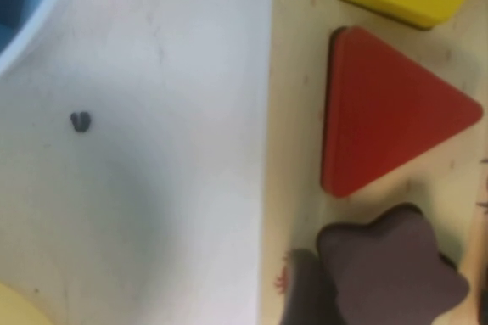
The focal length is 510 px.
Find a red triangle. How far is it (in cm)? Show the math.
Pixel: (390, 110)
Endpoints: (337, 32), (409, 160)
Apparent size = sqrt((409 - 337)**2 + (160 - 32)**2) = 147 px
Real size ~ 3.2 cm
Distance from the camera = focal length * real size / apparent size = 510 * 3.2 / 147 = 11.1 cm
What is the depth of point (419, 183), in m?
0.12
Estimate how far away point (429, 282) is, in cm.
11.7
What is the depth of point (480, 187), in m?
0.12
